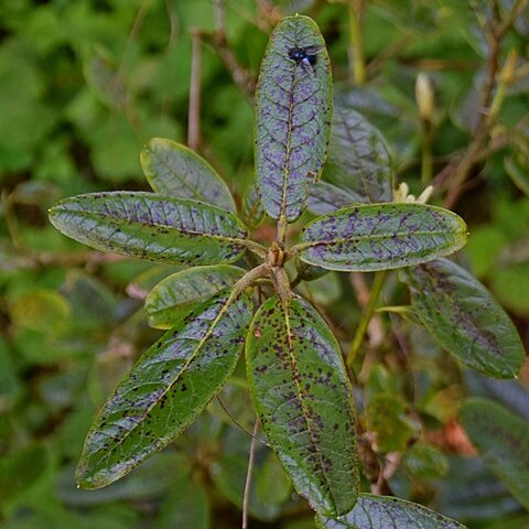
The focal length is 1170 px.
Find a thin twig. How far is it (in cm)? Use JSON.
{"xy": [195, 94], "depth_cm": 46.3}
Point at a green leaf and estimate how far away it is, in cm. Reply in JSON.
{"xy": [305, 401], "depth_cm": 26.9}
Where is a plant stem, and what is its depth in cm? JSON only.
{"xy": [366, 317], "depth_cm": 33.1}
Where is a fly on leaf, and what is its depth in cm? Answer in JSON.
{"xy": [305, 56], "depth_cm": 29.3}
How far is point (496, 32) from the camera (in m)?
0.397
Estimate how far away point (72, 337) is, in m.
0.504
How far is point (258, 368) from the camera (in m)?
0.272
